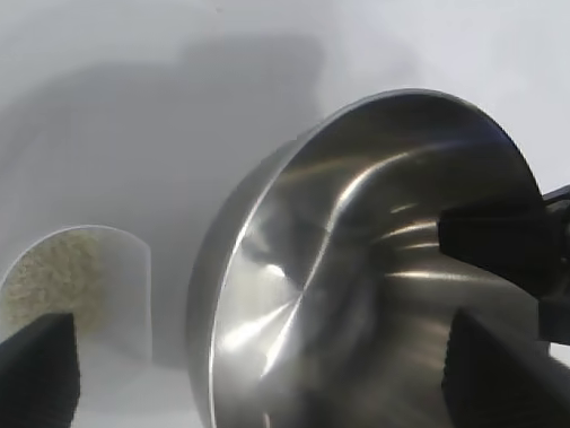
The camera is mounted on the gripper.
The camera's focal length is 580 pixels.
(1) What distance is the scoop at <69, 287> from the camera at, in mm? Answer in JSON.
Solution: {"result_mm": 315}
(2) Is the distance from the camera to the surface at <517, 94> greater than the distance to the surface at <102, 347>? Answer in JSON.
Solution: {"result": true}
(3) What depth would a depth sensor at the camera report for the surface at <77, 15>, in mm? Answer in JSON.
Solution: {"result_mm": 313}
(4) Going by depth from the camera, is the surface at <91, 418> the nearer one relative to the surface at <35, 396>? Answer in JSON.
Solution: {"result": false}
